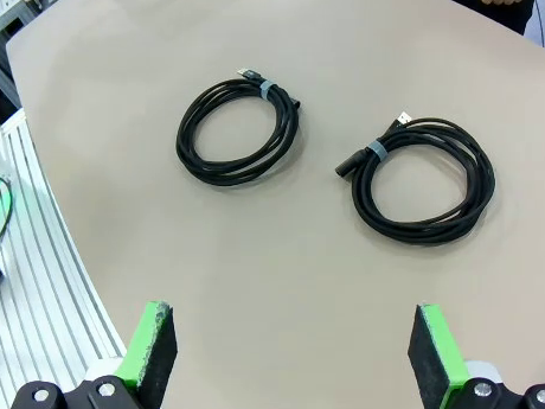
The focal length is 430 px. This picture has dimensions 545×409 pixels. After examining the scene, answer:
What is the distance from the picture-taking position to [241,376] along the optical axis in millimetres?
353

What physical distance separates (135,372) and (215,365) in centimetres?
28.4

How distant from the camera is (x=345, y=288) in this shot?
1.216ft

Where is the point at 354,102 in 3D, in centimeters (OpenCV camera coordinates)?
(9.4, -11.7, 47.6)

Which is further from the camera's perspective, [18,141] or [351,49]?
[18,141]

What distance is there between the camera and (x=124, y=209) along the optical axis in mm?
485

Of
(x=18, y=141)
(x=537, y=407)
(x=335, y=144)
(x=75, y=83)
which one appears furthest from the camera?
(x=18, y=141)

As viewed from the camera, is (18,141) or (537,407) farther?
(18,141)

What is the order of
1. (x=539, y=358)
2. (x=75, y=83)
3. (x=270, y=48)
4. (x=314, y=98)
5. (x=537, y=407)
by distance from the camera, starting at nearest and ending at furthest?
(x=537, y=407) < (x=539, y=358) < (x=314, y=98) < (x=270, y=48) < (x=75, y=83)

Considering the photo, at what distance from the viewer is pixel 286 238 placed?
412mm

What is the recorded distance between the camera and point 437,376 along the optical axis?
0.101m

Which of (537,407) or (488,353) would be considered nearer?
(537,407)

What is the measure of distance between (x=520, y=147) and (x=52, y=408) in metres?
0.448

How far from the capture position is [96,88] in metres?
0.632

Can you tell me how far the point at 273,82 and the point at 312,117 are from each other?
0.085 metres

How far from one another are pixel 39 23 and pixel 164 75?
546 mm

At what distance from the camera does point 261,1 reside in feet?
2.080

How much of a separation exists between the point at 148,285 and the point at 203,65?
322mm

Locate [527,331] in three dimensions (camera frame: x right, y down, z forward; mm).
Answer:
(214, 108, 305)

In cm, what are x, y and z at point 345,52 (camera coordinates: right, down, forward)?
(9.3, -19.5, 52.2)

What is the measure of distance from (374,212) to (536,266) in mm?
159

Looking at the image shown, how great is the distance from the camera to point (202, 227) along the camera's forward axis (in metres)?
0.443

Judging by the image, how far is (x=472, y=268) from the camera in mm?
347
